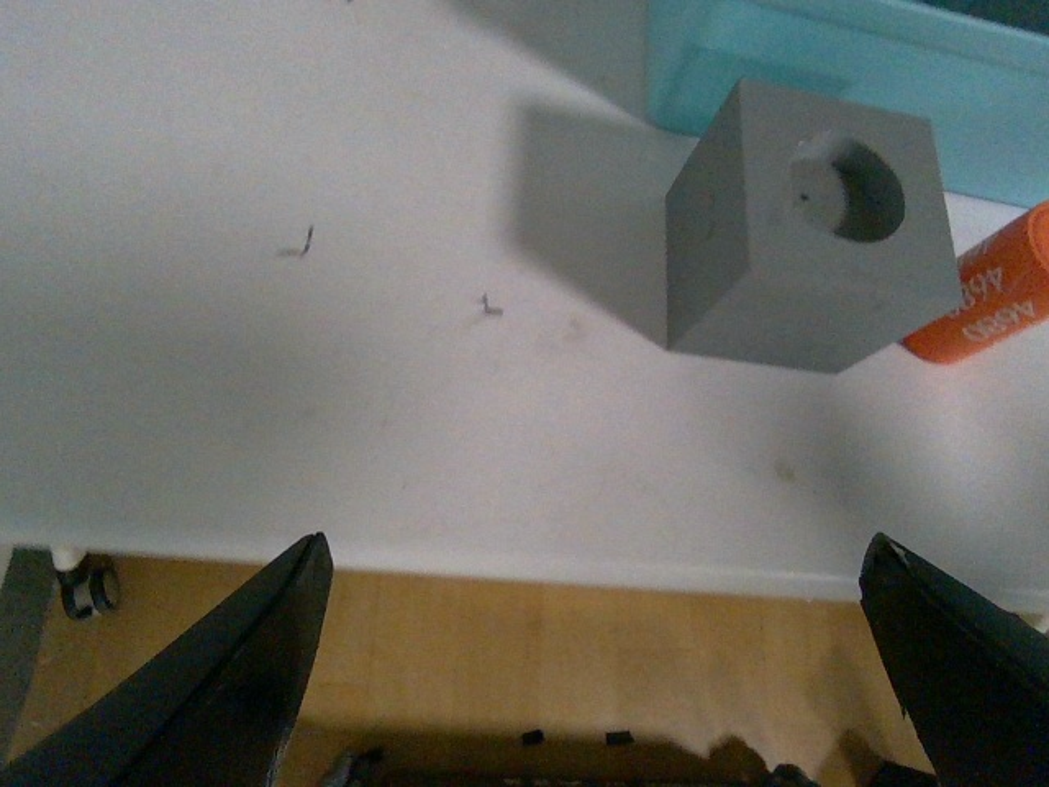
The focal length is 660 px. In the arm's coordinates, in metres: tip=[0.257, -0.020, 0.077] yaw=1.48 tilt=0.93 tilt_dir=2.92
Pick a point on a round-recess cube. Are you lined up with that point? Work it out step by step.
Round-recess cube: pixel (812, 227)
Going straight down, the gripper lands at: (460, 619)
Offset right in the picture: about 0.118 m
Offset up in the picture: about 0.139 m
Picture right, in the arm's axes = (cos(yaw), sin(yaw)) = (cos(1.48), sin(1.48)) = (0.091, 0.996)
Picture up, in the arm's axes = (-sin(yaw), cos(yaw)) = (-0.996, 0.091)
Move = offset right * picture right + offset up * picture up = 0.118 * (0.091, 0.996) + 0.139 * (-0.996, 0.091) = (-0.128, 0.130) m
New position = tip + move = (0.257, -0.020) + (-0.128, 0.130) = (0.129, 0.110) m
Distance to move = sqrt((-0.128)^2 + 0.130^2) = 0.182 m
Lined up (within 0.02 m)? 0.182 >= 0.02, so no
